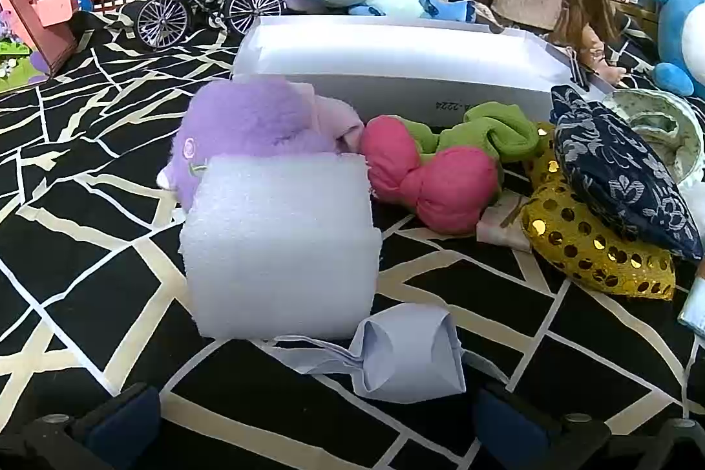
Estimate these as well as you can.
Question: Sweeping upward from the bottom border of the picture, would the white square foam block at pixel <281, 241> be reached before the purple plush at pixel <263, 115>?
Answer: yes

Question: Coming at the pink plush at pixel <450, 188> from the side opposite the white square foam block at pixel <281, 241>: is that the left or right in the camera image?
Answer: right

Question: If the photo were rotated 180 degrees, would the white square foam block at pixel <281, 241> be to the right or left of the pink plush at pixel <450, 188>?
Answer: right

